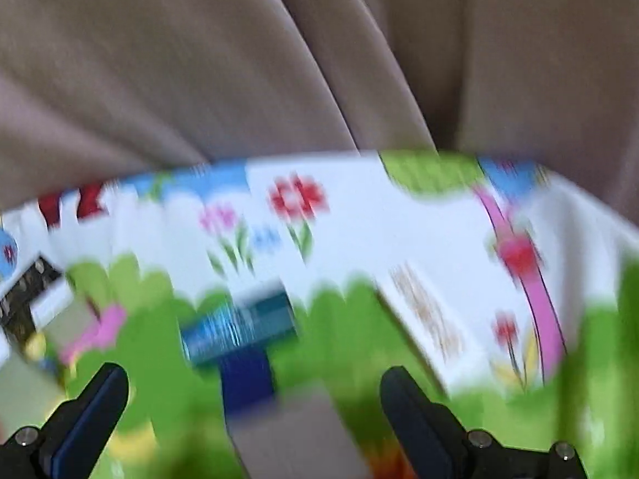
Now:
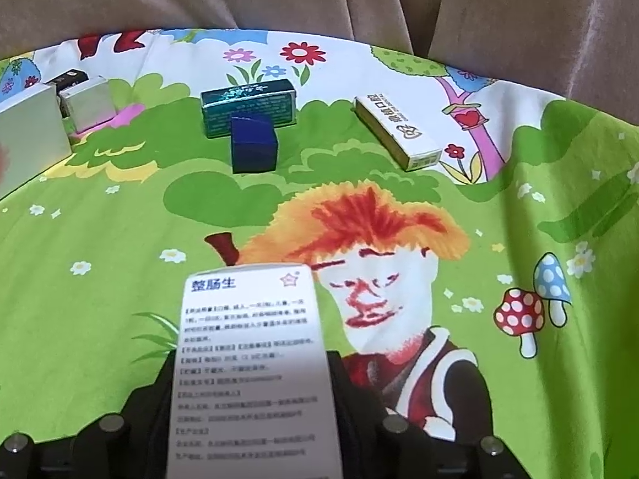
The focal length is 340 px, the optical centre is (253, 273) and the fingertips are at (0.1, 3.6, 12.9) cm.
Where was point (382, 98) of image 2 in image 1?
[409, 274]
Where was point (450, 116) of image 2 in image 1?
[495, 256]
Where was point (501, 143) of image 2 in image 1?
[563, 316]
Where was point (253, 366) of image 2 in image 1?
out of view
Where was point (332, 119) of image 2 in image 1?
[349, 318]
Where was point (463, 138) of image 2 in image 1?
[514, 297]
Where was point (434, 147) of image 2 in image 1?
[480, 362]
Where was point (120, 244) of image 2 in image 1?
out of view
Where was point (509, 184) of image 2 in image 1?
[570, 391]
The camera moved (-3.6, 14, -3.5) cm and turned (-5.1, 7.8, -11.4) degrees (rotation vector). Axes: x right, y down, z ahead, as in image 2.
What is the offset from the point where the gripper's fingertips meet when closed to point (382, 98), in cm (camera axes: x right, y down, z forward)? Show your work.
Match in image 1: (409, 274)
Lens distortion: too large to triangulate
Depth ≈ 23.1 cm
Right of the camera ≈ 10.2 cm
Down from the camera ≈ -14.0 cm
From the fingertips = (right, down, depth) − fingertips = (10.2, -14.0, 23.1) − (0.1, 3.6, 12.9) = (10.1, -17.6, 10.2) cm
Is that point where the fingertips would close? no
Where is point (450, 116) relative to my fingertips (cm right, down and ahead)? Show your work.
Match in image 1: (495, 256)
Lens distortion: too large to triangulate
Depth ≈ 23.6 cm
Right of the camera ≈ 17.1 cm
Down from the camera ≈ -13.6 cm
From the fingertips = (right, down, depth) − fingertips = (17.1, -13.6, 23.6) − (0.1, 3.6, 12.9) = (17.0, -17.2, 10.7) cm
Is that point where the fingertips would close? no
